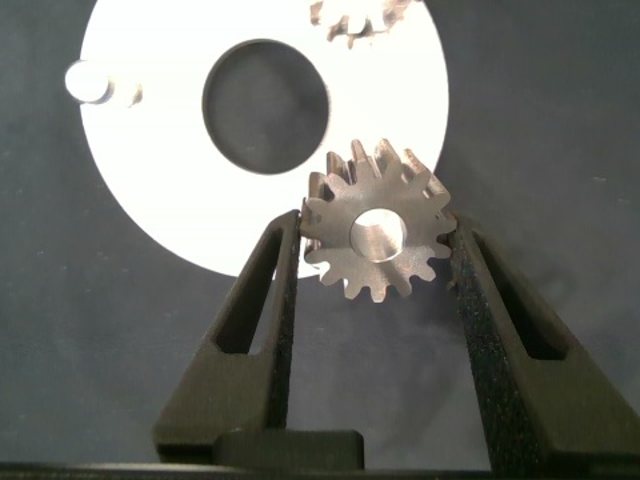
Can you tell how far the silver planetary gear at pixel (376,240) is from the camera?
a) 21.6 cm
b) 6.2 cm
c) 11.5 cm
c
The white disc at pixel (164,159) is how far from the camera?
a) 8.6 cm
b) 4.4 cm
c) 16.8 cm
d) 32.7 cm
c
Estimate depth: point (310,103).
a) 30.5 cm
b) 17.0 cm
b
